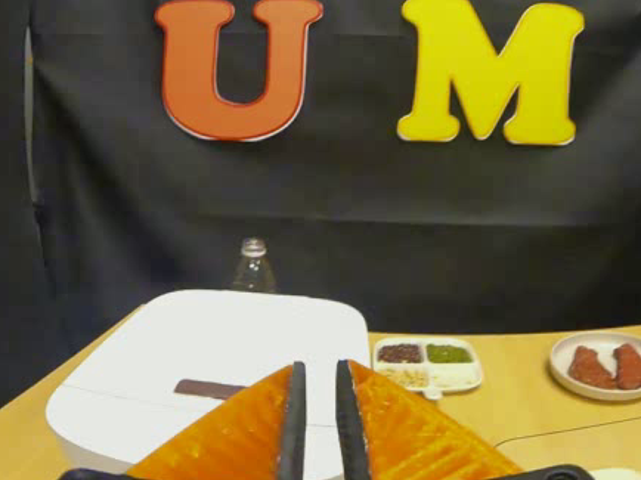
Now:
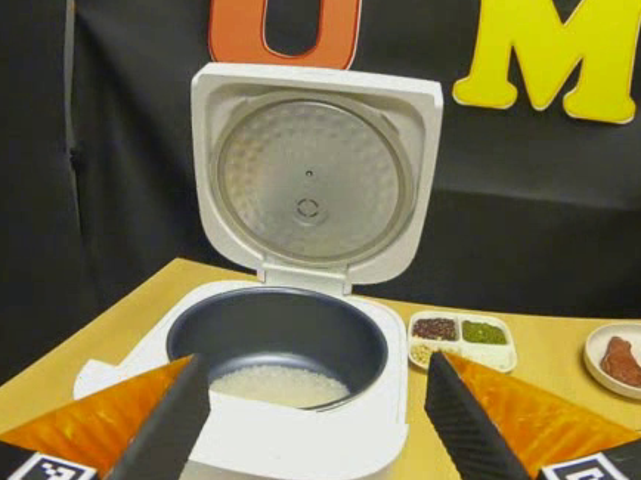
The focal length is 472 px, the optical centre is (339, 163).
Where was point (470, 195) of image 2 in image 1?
[420, 226]
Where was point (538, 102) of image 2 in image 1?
[479, 132]
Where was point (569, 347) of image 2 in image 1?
[534, 360]
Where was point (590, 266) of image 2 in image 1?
[548, 284]
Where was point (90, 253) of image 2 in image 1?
[58, 303]
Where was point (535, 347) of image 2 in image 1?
[500, 363]
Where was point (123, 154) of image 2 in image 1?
[84, 204]
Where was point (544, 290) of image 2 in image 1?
[506, 311]
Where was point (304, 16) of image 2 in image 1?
[253, 65]
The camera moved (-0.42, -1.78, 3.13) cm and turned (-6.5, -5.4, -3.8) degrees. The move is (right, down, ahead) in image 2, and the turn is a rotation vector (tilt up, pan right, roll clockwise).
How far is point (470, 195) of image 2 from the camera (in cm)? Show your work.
Same point in image 1: (420, 226)
Lens distortion: too large to triangulate
Depth by eye ≈ 78.6 cm
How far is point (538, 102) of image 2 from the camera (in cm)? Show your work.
Same point in image 1: (479, 132)
Lens distortion: too large to triangulate
Depth by eye ≈ 74.2 cm
